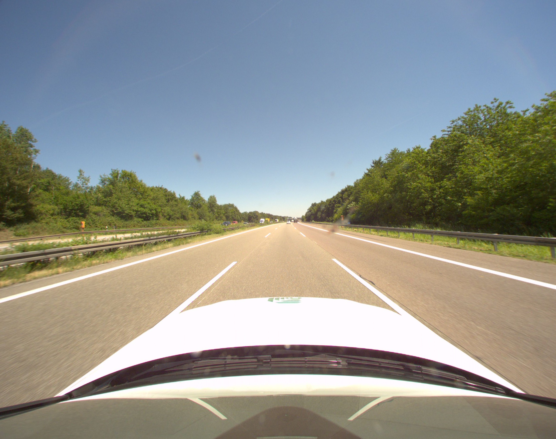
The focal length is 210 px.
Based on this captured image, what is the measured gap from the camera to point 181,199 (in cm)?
7501

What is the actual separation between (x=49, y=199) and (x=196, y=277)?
40.9m

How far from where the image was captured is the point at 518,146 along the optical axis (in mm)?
12112

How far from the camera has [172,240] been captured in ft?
49.1

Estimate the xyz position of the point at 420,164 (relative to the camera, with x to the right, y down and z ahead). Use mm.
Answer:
(14719, -5672, 22138)

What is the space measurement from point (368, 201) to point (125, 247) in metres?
31.7

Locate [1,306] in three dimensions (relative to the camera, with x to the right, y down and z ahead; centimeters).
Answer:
(-525, 163, 389)

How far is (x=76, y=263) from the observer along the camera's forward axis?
7711mm

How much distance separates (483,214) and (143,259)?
20.1 m

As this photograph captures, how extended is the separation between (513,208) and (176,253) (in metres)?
19.3

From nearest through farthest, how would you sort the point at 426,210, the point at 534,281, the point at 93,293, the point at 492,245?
1. the point at 93,293
2. the point at 534,281
3. the point at 492,245
4. the point at 426,210

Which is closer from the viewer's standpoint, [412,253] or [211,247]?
[412,253]

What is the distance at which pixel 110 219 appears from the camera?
38015mm

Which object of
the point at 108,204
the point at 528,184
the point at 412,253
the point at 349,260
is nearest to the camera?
the point at 349,260

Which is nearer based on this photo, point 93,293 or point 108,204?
point 93,293

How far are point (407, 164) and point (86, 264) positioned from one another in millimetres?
28128

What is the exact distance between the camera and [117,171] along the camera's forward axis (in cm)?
4802

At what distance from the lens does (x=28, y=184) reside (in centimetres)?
2485

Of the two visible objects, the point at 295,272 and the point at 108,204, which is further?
the point at 108,204

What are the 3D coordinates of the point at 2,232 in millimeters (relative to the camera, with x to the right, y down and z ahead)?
(-30414, 1572, 22637)

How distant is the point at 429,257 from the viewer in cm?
795

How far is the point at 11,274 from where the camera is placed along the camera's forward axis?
19.7ft

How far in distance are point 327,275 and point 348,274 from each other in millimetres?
581
